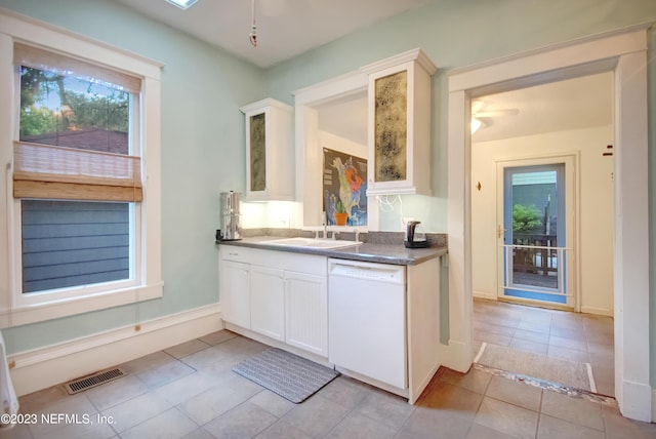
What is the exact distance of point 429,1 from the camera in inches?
96.0

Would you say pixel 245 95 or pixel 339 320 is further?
pixel 245 95

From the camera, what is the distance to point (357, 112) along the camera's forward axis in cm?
368

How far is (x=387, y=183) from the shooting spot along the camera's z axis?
2340 mm

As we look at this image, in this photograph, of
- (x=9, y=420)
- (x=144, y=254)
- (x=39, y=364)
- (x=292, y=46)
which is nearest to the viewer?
(x=9, y=420)

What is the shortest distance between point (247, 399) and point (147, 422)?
560mm

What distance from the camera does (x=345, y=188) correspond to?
4.16 metres

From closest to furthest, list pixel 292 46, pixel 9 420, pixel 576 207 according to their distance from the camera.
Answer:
1. pixel 9 420
2. pixel 292 46
3. pixel 576 207

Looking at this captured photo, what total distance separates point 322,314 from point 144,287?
156cm

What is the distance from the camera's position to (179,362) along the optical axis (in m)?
2.44

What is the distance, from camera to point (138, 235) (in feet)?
8.59

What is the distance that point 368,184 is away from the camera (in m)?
2.44

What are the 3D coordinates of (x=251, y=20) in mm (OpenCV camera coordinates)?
(-677, -1768, 2703)

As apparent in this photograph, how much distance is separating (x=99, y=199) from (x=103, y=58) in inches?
42.6

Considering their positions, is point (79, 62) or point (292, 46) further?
point (292, 46)

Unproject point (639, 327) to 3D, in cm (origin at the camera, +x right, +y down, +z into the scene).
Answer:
(182, 63, 178)

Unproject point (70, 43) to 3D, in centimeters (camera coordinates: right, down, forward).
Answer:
(-186, -127, 220)

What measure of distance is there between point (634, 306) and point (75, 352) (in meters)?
3.70

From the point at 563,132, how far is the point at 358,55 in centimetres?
323

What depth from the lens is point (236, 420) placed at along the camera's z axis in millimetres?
1759

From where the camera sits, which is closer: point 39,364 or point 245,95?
point 39,364

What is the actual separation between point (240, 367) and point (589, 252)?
450cm

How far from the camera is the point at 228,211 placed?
3.11m
